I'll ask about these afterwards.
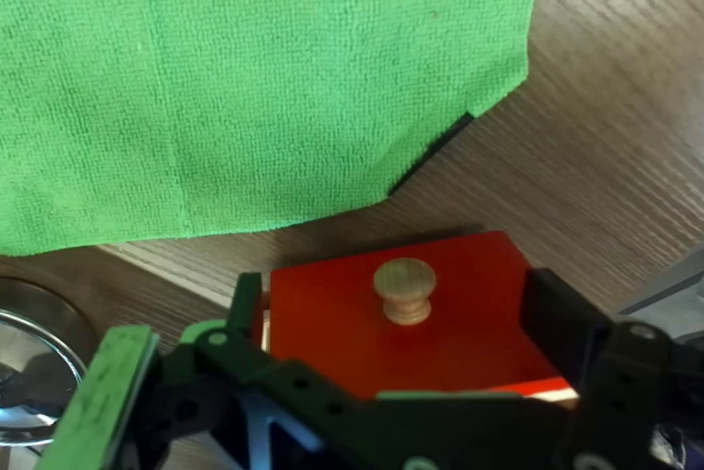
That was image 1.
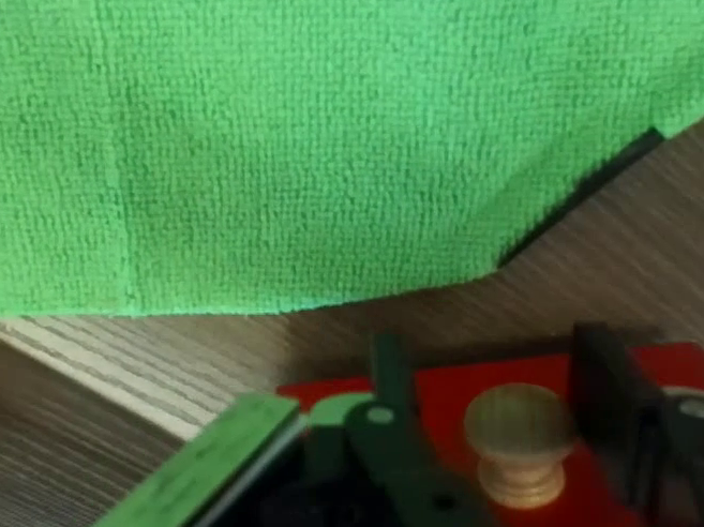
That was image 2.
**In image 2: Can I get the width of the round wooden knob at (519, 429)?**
Looks like 2.1 centimetres.

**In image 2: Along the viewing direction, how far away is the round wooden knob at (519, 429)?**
Close to 16.8 centimetres.

